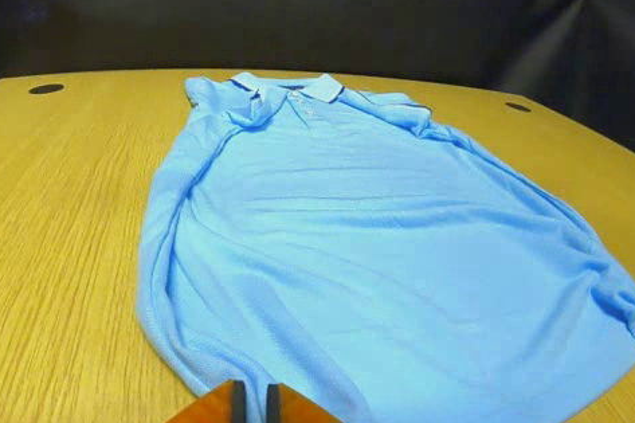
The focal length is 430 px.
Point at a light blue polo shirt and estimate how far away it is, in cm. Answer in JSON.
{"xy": [368, 273], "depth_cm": 22.6}
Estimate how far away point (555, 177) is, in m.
0.38
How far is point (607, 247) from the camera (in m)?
0.27
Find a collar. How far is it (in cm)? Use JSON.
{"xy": [321, 87], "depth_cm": 54.2}
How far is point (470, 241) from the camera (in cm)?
25.8
